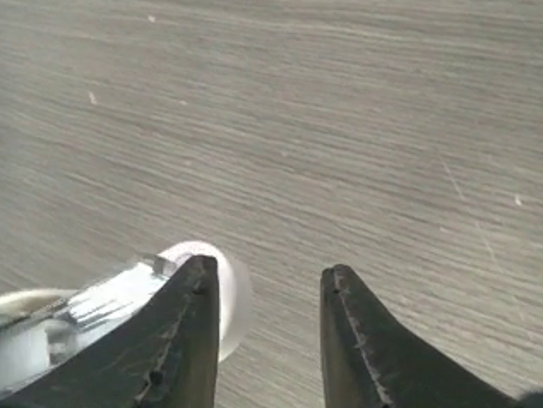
Input: Camera distance of pixel <129, 324>? [centimeters] A rough figure will do. Just the number.
Output: 11
Input: Compute the depth of pixel <439, 367> in camera coordinates. [centimeters] A rough figure will do. Just the number.
Output: 9
Input: Figure out the depth difference between pixel <52, 283> and the closer pixel <209, 180>
[centimeters] A rough figure will do. Just the number.
Output: 12
Input: I'd like the distance from the camera to pixel <302, 196>. [centimeters] A rough figure will do. Just the number.
Output: 33
